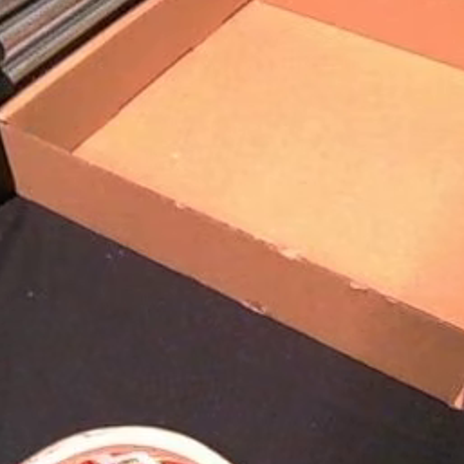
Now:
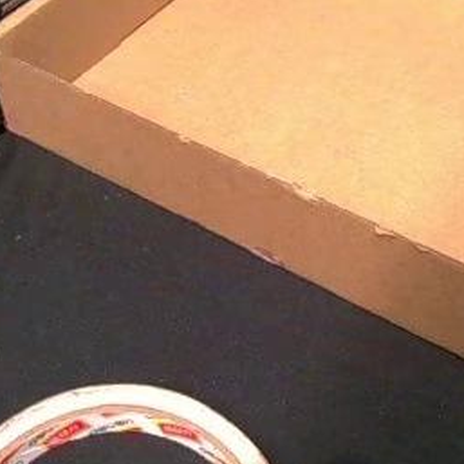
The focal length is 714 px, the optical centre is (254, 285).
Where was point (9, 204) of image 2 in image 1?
[21, 263]
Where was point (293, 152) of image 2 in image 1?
[278, 211]
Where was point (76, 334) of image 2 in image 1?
[85, 382]
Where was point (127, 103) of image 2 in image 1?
[126, 168]
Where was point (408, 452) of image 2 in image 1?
out of view
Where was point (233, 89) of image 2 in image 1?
[223, 153]
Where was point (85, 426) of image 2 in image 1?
out of view
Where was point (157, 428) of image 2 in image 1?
out of view
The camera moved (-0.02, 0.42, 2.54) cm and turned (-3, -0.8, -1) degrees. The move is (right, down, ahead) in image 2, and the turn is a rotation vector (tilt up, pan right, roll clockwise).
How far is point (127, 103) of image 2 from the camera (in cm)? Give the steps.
In image 1: (126, 168)
Lens distortion: small
Without the rotation = (126, 168) rotated by (3, 0.8, 1) degrees = (137, 127)
Shift in y = 127 − 103 = 24 px
Pixels from centre = 127 − 285 = -158 px
Depth = (focal length × move down − pixels from centre × move ahead) ÷ shift = (714 × 0.42 − (-158) × 2.54) ÷ 24 = (299.88 − (-401.32)) ÷ 24 = 701.2 ÷ 24 = 29.2 cm
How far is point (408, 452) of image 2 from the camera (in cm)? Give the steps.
In image 1: out of view, so can't triangulate
Estimated depth ≈ 19.8 cm
